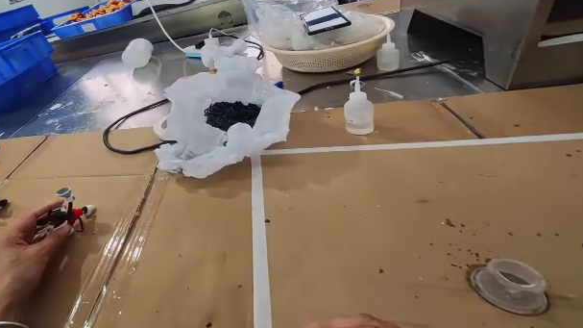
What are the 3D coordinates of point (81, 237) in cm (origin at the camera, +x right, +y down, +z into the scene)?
(-27.2, 14.0, 37.8)

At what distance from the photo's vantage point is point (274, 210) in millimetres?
404

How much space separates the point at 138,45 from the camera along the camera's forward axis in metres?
0.810

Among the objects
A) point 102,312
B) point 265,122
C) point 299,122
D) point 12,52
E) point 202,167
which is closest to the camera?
point 102,312

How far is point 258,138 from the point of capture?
0.402 meters

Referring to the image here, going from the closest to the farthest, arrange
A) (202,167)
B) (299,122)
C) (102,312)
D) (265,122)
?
(102,312)
(202,167)
(265,122)
(299,122)

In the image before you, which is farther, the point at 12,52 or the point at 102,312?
the point at 12,52

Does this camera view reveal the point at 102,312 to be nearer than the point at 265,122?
Yes

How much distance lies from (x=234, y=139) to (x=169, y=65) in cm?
69.5

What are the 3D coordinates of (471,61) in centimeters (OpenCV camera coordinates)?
(30.8, -24.7, 64.4)

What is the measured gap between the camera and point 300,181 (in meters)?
0.442

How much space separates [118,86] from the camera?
2.469 feet

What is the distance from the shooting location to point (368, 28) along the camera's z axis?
62.1cm

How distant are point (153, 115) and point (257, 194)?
0.348 metres

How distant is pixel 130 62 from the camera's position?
81.8 centimetres

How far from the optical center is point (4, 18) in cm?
111.5

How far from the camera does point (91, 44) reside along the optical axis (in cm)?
114.3

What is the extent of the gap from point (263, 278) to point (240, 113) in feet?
1.065

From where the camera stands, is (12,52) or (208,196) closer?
(208,196)

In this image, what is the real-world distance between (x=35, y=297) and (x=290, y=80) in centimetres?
63.4

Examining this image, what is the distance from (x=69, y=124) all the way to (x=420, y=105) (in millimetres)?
715

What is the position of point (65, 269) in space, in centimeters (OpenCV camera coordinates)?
(-26.7, 17.8, 34.8)

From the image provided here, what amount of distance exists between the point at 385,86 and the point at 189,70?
23.41 inches
